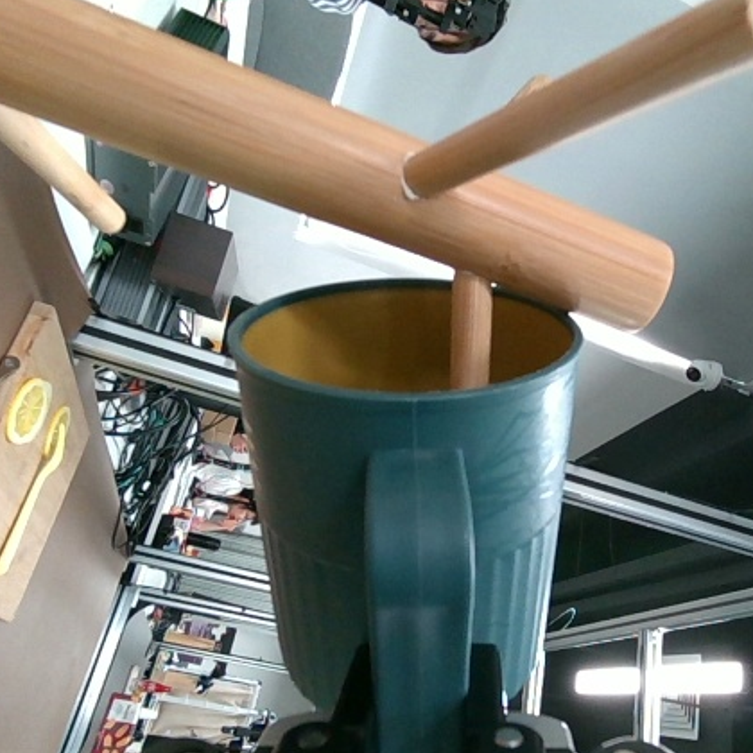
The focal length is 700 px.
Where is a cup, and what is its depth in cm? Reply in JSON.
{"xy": [411, 492], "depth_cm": 12.1}
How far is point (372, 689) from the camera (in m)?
0.137
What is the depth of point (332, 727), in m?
0.121
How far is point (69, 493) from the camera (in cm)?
93.5
